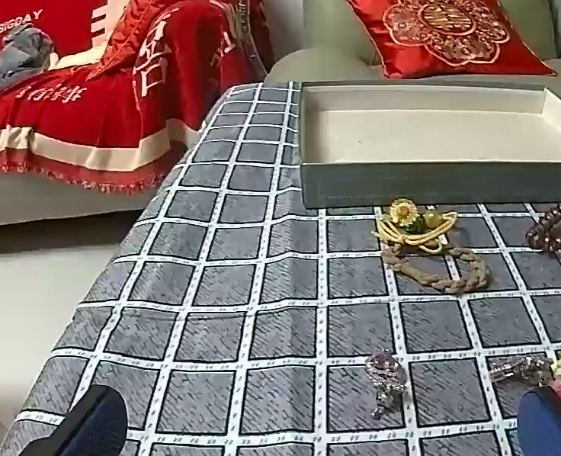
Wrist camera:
Q1. Tell me the distance between the camera and the surface at [434, 165]. I need it in cm.
A1. 31.3 cm

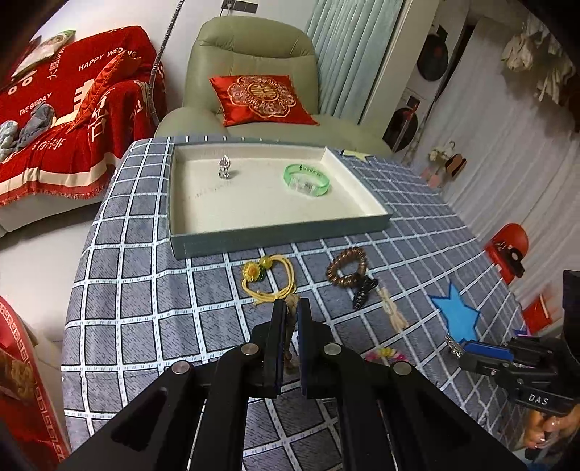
Q2. Tell me the distance between the camera and the surface at [432, 175]. I need it in cm.
A2. 193.4 cm

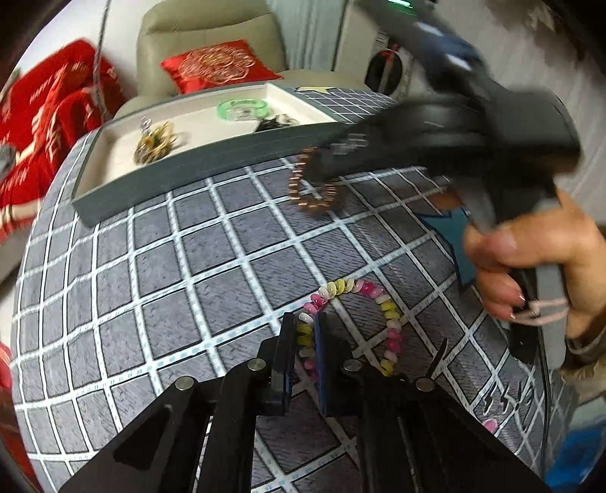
Q3. Tell me the distance between the camera and the surface at [338, 399]. I need it in cm.
A3. 6.3 cm

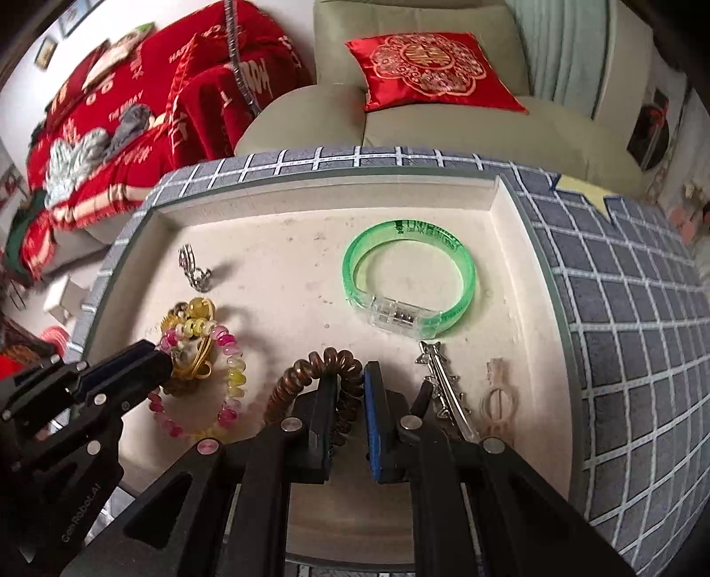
Q4. Tell me the distance between the camera and the surface at [494, 174]. I need it in cm.
A4. 15.3 cm

